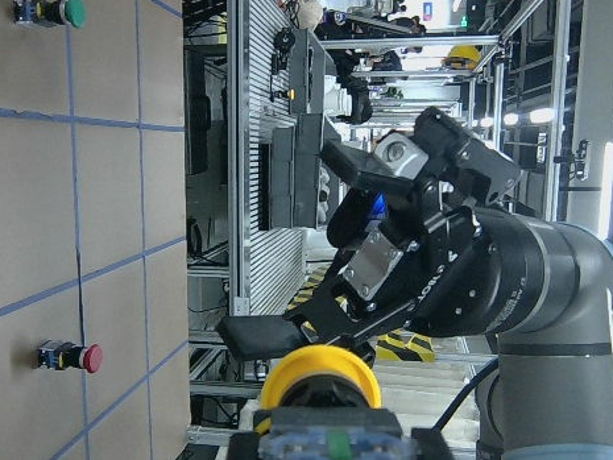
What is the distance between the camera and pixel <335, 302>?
11.9 in
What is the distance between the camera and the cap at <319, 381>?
7.1 in
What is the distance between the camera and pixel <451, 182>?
11.1 in
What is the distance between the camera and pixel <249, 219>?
78.8 in
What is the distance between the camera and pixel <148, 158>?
45.7 in
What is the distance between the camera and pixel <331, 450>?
5.5 in
